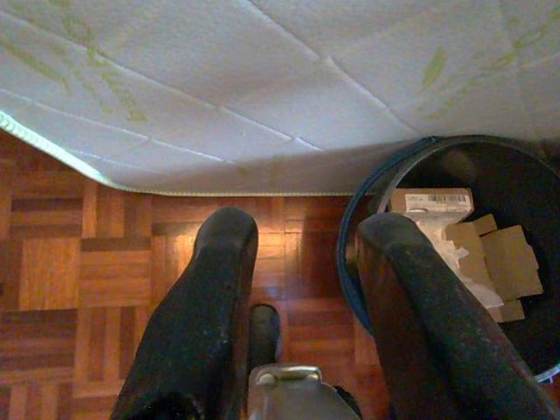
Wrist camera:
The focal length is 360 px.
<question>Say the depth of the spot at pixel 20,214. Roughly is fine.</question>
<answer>62 centimeters</answer>
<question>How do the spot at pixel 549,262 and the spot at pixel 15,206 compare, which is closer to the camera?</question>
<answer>The spot at pixel 549,262</answer>
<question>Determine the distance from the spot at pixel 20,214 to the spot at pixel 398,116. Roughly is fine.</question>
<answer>65 centimeters</answer>
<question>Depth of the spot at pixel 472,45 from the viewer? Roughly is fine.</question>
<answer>21 centimeters</answer>
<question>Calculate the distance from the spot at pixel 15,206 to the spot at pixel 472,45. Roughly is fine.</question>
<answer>72 centimeters</answer>
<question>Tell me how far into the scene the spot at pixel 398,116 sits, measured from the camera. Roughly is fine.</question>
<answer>31 centimeters</answer>
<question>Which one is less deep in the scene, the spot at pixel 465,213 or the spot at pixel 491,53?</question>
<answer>The spot at pixel 491,53</answer>
